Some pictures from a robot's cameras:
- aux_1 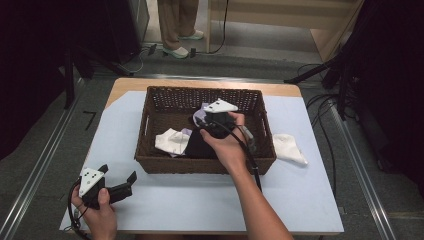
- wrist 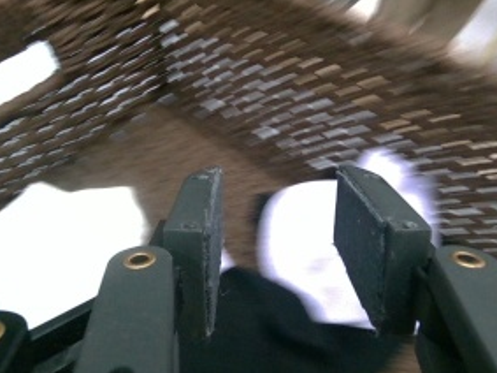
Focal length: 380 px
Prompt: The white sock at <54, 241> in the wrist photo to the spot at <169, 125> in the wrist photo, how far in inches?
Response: Looks like 4.8 inches.

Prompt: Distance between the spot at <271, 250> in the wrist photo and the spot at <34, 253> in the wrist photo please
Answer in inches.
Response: It comes to 4.9 inches.

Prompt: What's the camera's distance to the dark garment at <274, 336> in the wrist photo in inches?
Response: The dark garment at <274, 336> in the wrist photo sits about 7.7 inches away.

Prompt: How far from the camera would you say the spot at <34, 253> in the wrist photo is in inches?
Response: Looks like 7.8 inches.

